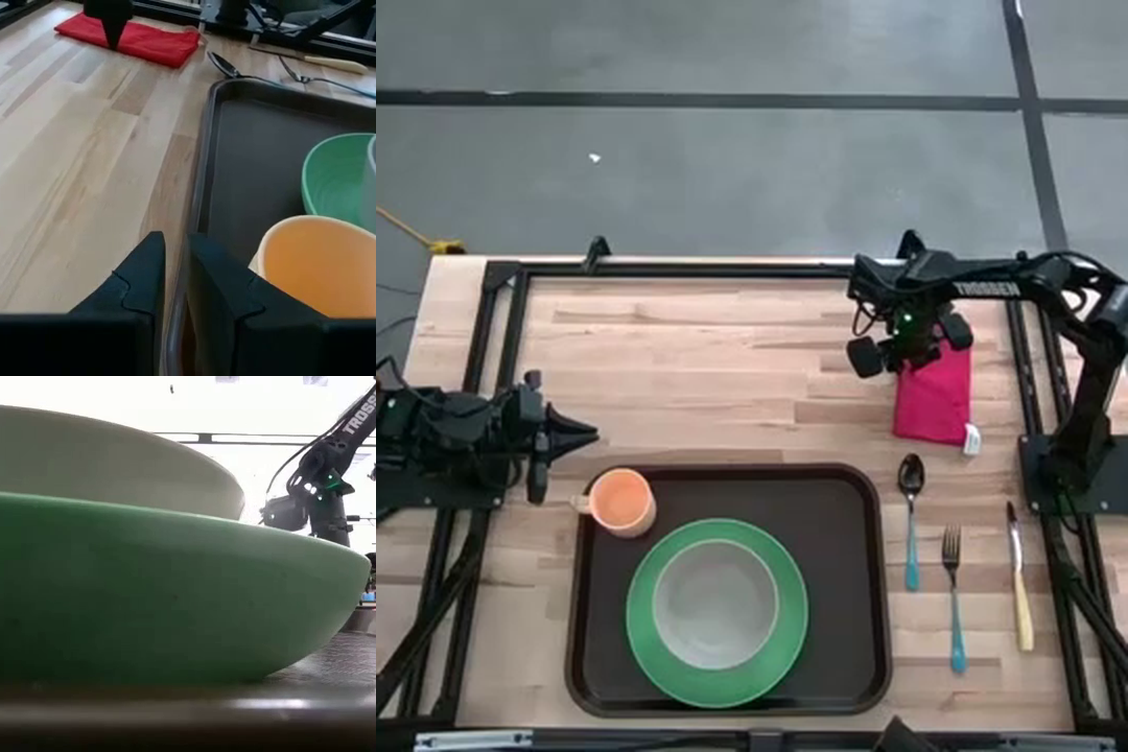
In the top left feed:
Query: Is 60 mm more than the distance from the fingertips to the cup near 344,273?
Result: No
